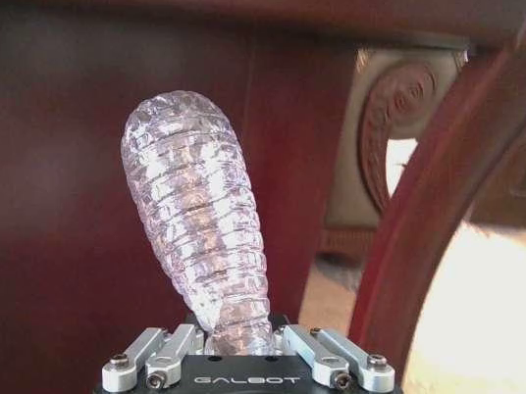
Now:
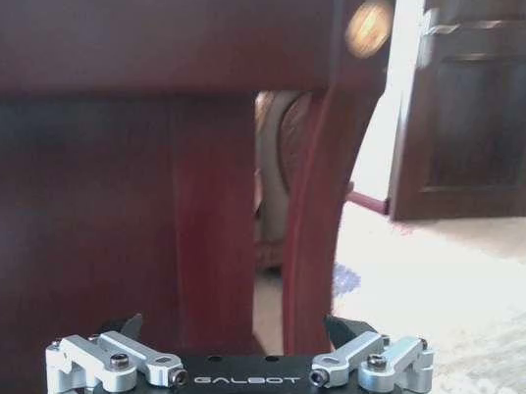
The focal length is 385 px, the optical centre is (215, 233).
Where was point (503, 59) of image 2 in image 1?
out of view
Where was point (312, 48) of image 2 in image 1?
out of view
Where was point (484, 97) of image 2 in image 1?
out of view
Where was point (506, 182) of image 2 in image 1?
out of view
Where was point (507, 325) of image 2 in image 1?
out of view
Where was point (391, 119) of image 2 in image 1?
hidden
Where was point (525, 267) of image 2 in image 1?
out of view
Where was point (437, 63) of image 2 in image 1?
out of view
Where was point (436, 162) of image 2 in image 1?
out of view
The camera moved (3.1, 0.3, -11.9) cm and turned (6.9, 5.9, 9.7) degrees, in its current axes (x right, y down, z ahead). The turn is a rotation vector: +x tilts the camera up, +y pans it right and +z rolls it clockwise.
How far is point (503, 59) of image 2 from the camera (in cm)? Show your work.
Match in image 1: out of view, so can't triangulate
Depth ≈ 177.4 cm
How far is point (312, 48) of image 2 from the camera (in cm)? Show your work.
Match in image 1: out of view, so can't triangulate
Depth ≈ 39.0 cm
